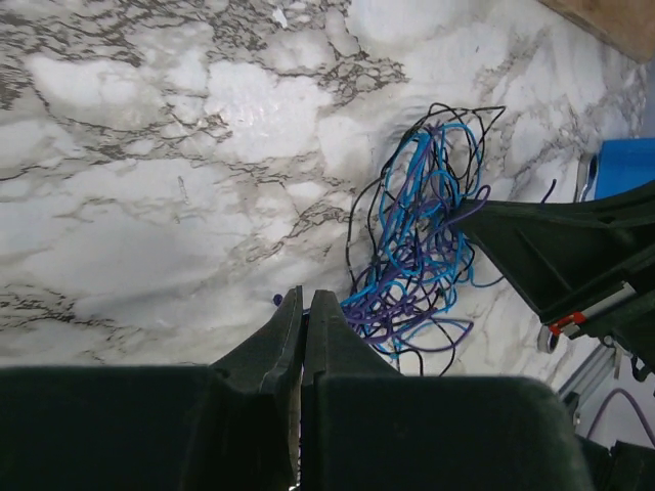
<question>Straight-line distance, point x=382, y=248 to point x=508, y=85, in mm? Format: JSON</question>
<answer>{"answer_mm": 186}</answer>
<question>Straight-line distance, point x=59, y=116 to point x=413, y=56, in mm? Format: JSON</question>
<answer>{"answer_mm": 189}</answer>
<question>Straight-line distance, point x=425, y=42 to point x=82, y=265, in mm? Format: JSON</question>
<answer>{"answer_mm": 221}</answer>
<question>How far is point x=82, y=265 from me, looking through this camera, in mm? Format: JSON</question>
<answer>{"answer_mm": 141}</answer>
<question>Camera distance of point x=413, y=56, in mm? Format: JSON</question>
<answer>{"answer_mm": 237}</answer>
